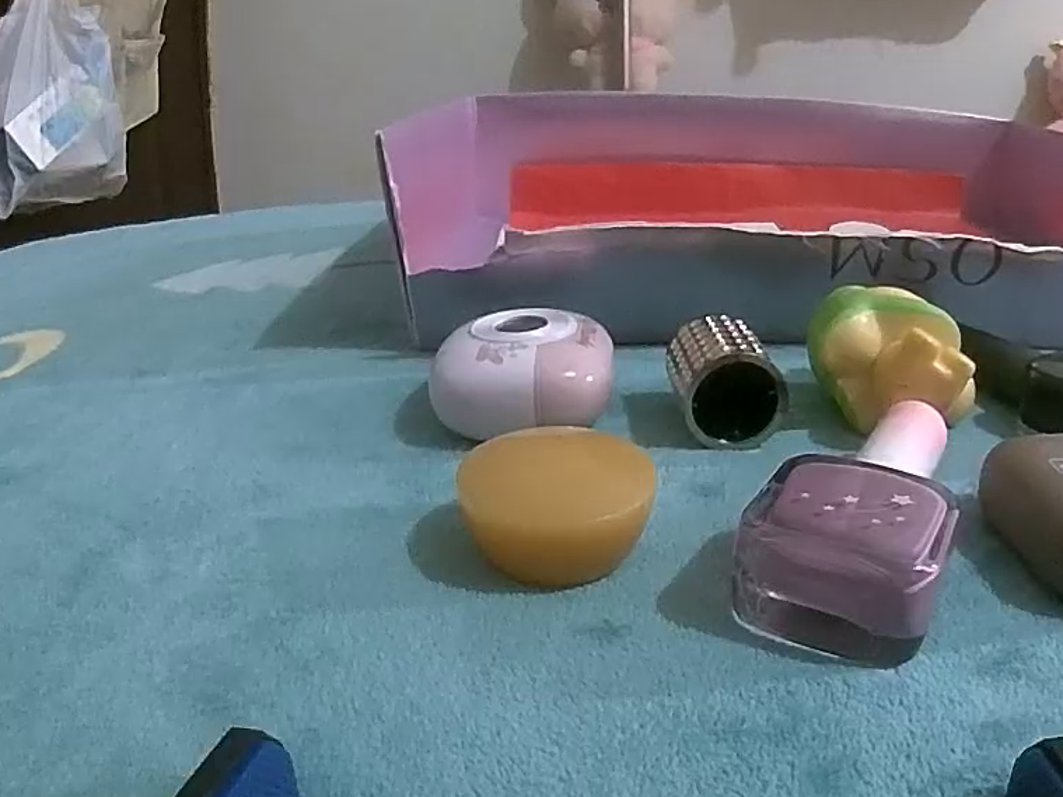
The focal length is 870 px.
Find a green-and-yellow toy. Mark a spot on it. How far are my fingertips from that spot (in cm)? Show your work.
Where the fingertips would meet: pixel (645, 722), depth ≈ 13.1 cm
Green-and-yellow toy: pixel (883, 346), depth ≈ 20.0 cm
Ahead = object depth − fingertip depth = 20.0 − 13.1 = 6.9 cm
Right of the fingertips ≈ 5.7 cm
Down from the fingertips ≈ -7.1 cm
Straight-line distance = √(ahead² + right² + down²) = √(6.9² + 5.7² + (-7.1)²) = 11.4 cm
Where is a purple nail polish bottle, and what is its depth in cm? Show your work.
Pixel: (845, 542)
Edges: (757, 495), (948, 549)
Apparent span = √((948 − 757)² + (549 − 495)²) = 198 px
True span ≈ 3.4 cm
Distance = focal length × true span / apparent span = 870 × 3.4 / 198 = 14.9 cm
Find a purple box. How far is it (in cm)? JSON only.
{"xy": [1055, 271], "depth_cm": 25.4}
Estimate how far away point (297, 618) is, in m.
0.144
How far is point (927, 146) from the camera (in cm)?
44.6
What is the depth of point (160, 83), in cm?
103.0
